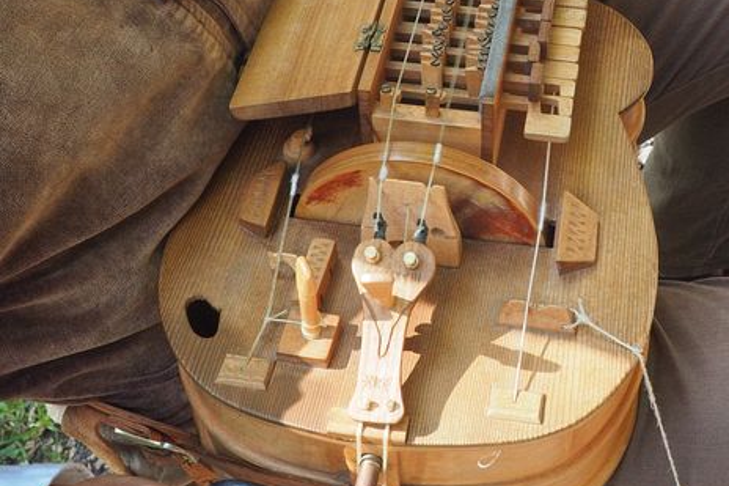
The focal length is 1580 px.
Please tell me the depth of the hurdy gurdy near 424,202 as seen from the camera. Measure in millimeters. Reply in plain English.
The range from the camera to the hurdy gurdy near 424,202 is 893 mm.
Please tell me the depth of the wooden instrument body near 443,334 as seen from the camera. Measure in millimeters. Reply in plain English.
The range from the camera to the wooden instrument body near 443,334 is 900 mm.
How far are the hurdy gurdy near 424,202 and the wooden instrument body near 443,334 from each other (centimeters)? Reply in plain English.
The segment joining the hurdy gurdy near 424,202 and the wooden instrument body near 443,334 has a length of 7.6 cm.
